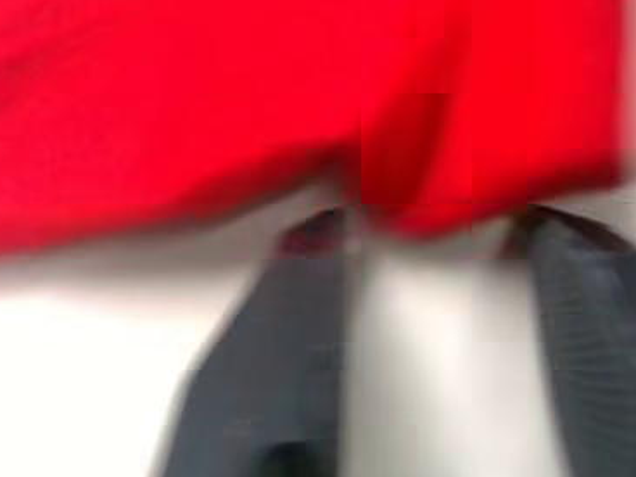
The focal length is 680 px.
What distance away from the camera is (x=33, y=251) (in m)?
0.110

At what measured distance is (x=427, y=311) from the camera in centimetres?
9.8

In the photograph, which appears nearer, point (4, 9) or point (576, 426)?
point (576, 426)

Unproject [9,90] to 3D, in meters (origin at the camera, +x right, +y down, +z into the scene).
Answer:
(-0.054, -0.026, 0.119)

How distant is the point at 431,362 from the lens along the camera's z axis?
3.82 inches

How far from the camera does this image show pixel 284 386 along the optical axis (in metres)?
0.066

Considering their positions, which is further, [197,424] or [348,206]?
[348,206]

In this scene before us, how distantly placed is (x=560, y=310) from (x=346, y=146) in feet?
0.118

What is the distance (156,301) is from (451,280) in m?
0.047

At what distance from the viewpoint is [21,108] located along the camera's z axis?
11.7cm

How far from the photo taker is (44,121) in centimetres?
11.4

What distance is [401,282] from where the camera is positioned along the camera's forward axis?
0.322 ft

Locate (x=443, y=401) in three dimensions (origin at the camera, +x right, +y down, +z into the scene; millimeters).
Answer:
(17, 22, 95)

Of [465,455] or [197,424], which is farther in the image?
[465,455]

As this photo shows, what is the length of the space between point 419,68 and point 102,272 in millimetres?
59

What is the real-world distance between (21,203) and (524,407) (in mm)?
80

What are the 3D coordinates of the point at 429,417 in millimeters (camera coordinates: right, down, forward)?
(15, 24, 95)

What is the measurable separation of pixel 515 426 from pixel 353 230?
3.5cm

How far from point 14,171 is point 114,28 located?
3.0 centimetres

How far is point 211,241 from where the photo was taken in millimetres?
103

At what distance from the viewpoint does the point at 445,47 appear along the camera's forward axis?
100mm
